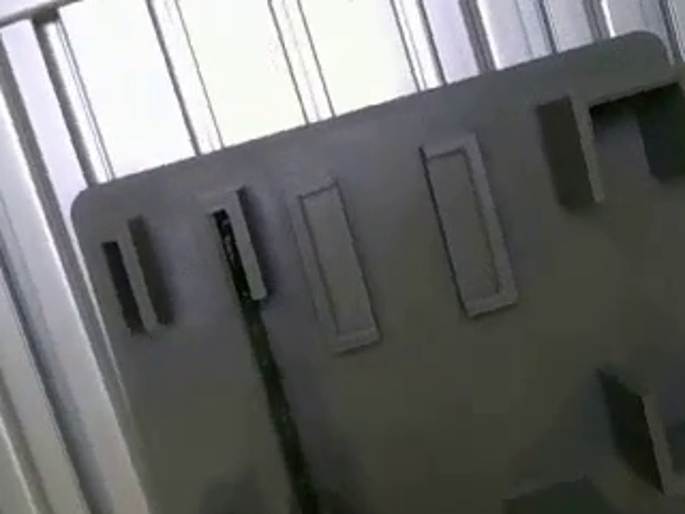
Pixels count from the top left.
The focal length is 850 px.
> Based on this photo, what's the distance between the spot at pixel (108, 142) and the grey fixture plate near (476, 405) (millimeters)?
157
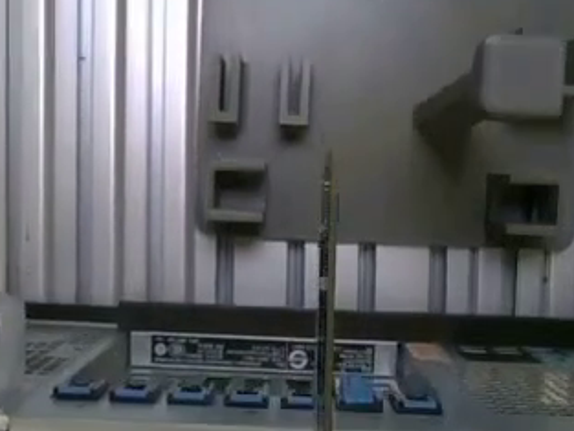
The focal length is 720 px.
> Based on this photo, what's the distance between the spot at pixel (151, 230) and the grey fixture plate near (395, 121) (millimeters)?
146
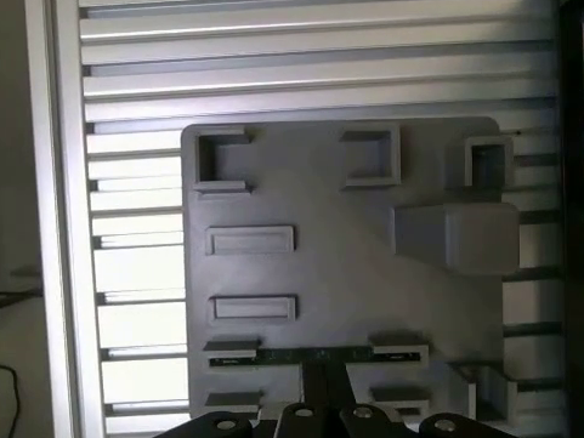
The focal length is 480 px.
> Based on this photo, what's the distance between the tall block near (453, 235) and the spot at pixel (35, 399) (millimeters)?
1366
